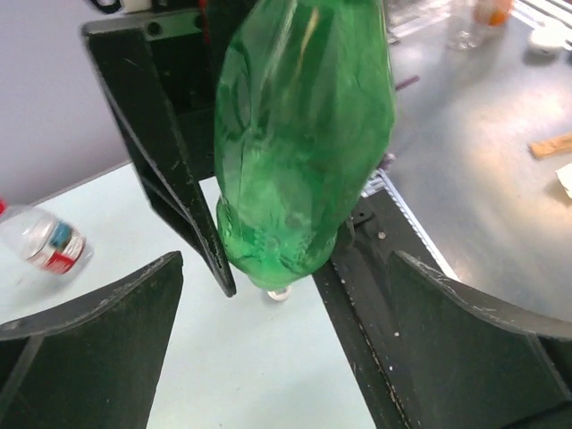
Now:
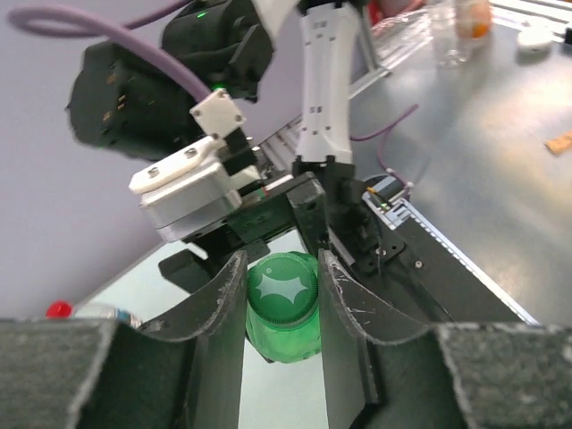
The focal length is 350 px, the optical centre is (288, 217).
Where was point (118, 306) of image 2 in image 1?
[61, 216]
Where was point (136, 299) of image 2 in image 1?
[82, 215]
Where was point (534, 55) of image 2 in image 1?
[542, 57]
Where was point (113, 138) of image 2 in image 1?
moved
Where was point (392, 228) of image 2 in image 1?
[364, 196]
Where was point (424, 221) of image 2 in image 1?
[396, 195]
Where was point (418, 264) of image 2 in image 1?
[381, 236]
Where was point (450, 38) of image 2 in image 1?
[465, 20]
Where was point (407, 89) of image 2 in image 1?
[411, 62]
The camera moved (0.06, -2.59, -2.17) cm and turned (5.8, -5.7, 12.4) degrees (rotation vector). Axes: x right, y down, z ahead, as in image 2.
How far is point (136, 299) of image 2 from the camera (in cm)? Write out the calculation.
In image 1: (82, 215)
Lens distortion: small
Without the rotation = (82, 215) rotated by (-5.8, 5.7, -12.4) degrees = (132, 288)
Shift in y = 288 - 299 = -11 px
Pixels from centre = 288 - 217 = 71 px
Depth = (focal length * move down - pixels from centre * move ahead) / shift = (350 * (-2.59) - 71 * (-2.17)) / (-11) = (-906.5 - (-154.07)) / (-11) = -752.43 / (-11) = 68.4 cm
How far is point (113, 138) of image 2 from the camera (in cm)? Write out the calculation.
In image 1: it moved, so can't triangulate
Depth by eye ≈ 21.0 cm
